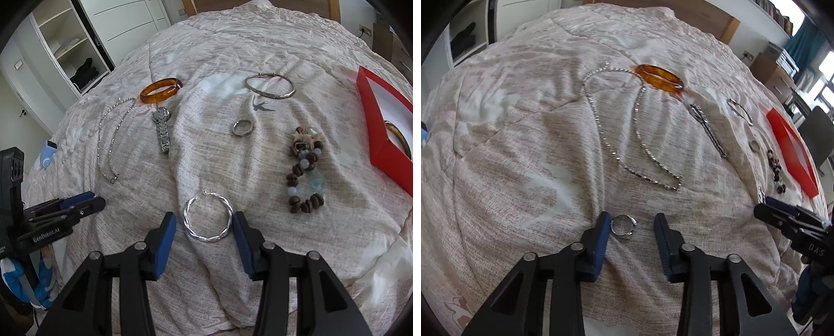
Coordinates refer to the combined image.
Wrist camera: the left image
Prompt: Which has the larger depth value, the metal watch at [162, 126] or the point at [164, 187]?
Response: The metal watch at [162, 126] sits farther back.

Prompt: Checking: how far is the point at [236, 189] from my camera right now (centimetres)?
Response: It's about 11.9 centimetres away.

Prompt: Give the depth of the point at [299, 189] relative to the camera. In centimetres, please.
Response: It's roughly 10.3 centimetres from the lens.

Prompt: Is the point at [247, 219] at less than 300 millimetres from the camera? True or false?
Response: true

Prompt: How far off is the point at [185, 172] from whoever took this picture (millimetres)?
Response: Close to 133 millimetres.

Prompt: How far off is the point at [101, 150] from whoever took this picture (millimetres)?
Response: About 204 millimetres from the camera.

